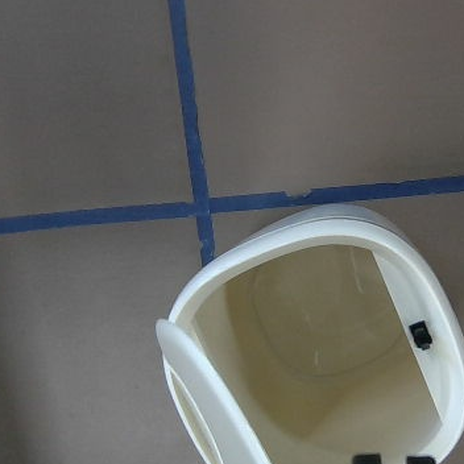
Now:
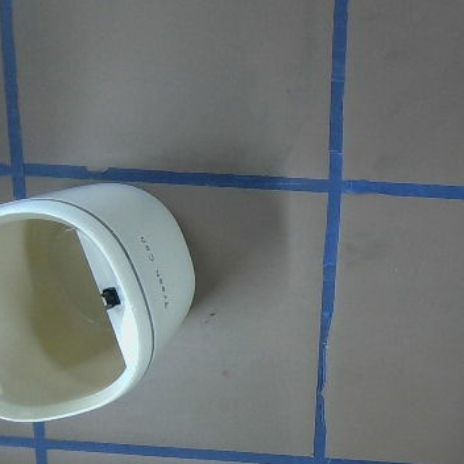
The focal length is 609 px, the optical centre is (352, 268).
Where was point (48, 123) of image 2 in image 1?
[236, 146]
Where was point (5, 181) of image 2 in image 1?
[188, 223]
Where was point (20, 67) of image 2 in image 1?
[199, 84]
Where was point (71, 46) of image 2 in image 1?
[260, 50]
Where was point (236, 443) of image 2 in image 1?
out of view
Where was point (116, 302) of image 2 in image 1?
[427, 340]
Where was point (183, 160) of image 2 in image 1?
[402, 167]
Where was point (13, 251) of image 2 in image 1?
[221, 303]
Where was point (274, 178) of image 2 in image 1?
out of view
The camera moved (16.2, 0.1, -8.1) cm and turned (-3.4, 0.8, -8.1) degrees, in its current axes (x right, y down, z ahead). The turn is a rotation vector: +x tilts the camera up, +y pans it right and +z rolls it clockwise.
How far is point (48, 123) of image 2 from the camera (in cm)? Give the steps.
In image 1: (236, 146)
Lens distortion: small
Without the rotation = (236, 146) rotated by (3.4, -0.8, 8.1) degrees = (247, 92)
Disparity in x = 247 - 48 = 199 px
Pixels from centre = 247 - 352 = -105 px
Depth = (focal length * move right - pixels from centre * move ahead) / disparity = (609 * 16.2 - (-105) * (-8.1)) / 199 = (9865.8 - 850.5) / 199 = 9015.3 / 199 = 45.3 cm
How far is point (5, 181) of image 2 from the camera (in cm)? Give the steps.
In image 1: (188, 223)
Lens distortion: small
Without the rotation = (188, 223) rotated by (3.4, -0.8, 8.1) degrees = (188, 163)
Disparity in x = 188 - 5 = 183 px
Pixels from centre = 188 - 352 = -164 px
Depth = (focal length * move right - pixels from centre * move ahead) / disparity = (609 * 16.2 - (-164) * (-8.1)) / 183 = (9865.8 - 1328.4) / 183 = 8537.4 / 183 = 46.7 cm
